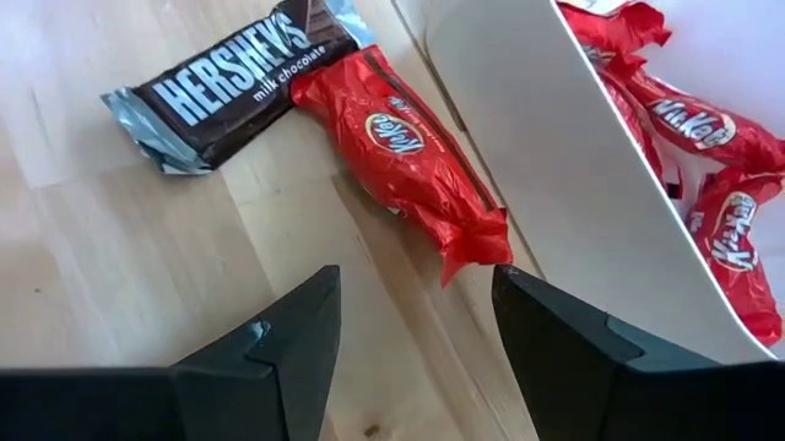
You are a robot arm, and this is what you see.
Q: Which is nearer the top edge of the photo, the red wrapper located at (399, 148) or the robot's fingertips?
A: The red wrapper located at (399, 148)
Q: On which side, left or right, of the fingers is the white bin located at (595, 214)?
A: Right
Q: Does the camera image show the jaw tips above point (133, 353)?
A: Yes
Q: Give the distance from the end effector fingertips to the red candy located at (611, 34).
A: Approximately 14.6 cm
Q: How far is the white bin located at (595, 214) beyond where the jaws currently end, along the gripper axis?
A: Approximately 1.5 cm
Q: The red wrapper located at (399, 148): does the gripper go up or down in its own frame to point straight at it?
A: Up
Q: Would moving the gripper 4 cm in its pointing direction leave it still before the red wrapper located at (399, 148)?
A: No
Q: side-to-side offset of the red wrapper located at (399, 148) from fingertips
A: Left: 0.8 cm
